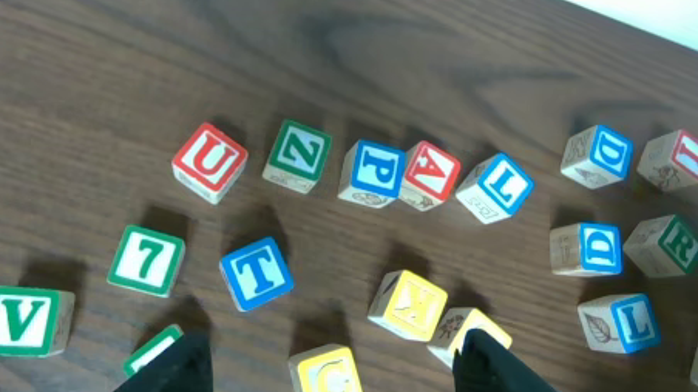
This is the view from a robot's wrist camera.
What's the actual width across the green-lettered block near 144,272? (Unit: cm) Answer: 3.1 centimeters
